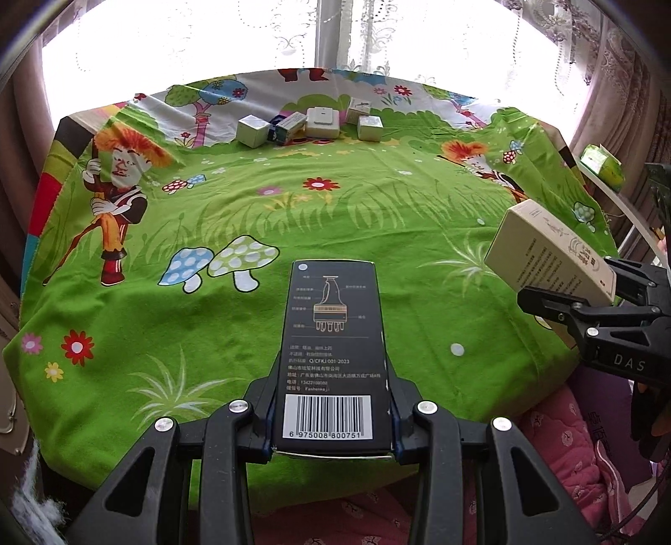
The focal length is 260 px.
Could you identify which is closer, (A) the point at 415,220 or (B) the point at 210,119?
(A) the point at 415,220

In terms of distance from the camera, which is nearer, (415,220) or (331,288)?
(331,288)

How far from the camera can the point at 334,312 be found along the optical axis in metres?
0.099

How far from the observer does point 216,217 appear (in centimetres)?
23.4

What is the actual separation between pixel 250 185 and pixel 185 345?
0.674 feet

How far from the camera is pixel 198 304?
0.526 feet

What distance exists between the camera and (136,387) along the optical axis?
0.403 feet

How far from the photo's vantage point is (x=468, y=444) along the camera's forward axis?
6.1cm

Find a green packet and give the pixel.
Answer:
[599, 164]

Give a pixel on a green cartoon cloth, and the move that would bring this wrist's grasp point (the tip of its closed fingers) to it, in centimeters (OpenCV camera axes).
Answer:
(336, 201), offset (0.5, -12.6, 12.6)

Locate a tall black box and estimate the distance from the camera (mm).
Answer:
(333, 335), 93 mm

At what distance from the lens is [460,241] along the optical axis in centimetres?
22.6

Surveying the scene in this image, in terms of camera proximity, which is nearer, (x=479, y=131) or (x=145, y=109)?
(x=145, y=109)

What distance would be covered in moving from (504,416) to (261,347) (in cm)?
16.7

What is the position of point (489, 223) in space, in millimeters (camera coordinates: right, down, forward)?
(186, -78, 257)

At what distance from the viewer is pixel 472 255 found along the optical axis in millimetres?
214

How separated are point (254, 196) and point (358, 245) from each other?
5.18 inches

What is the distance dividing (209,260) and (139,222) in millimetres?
136

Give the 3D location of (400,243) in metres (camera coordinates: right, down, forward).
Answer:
(0.061, -0.040, 0.218)

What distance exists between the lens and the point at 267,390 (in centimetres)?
8.4
